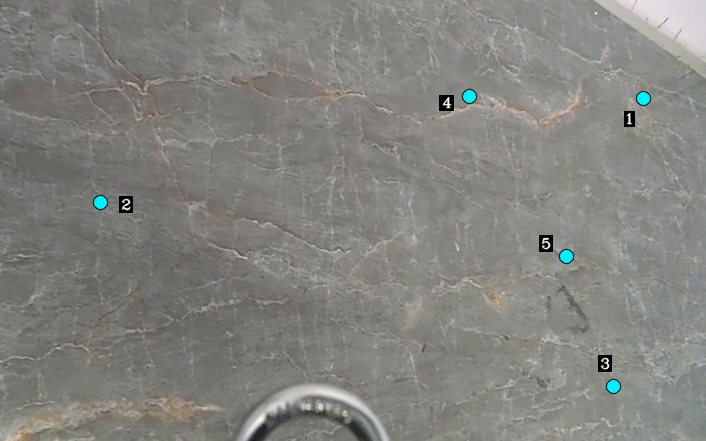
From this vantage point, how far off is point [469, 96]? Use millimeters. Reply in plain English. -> As far as I can tell, point [469, 96] is 458 mm from the camera.
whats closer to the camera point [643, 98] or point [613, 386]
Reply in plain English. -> For point [643, 98] versus point [613, 386], closer to the camera is point [613, 386].
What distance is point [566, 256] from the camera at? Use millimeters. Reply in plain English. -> Point [566, 256] has a depth from the camera of 477 mm.
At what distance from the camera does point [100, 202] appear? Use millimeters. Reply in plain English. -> Point [100, 202] sits 287 mm from the camera.
